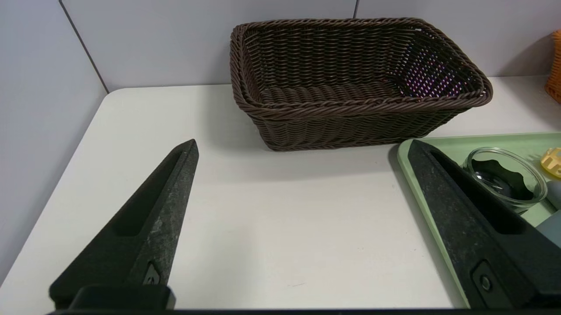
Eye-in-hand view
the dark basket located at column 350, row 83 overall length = 0.298 m
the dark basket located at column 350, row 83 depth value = 0.472 m
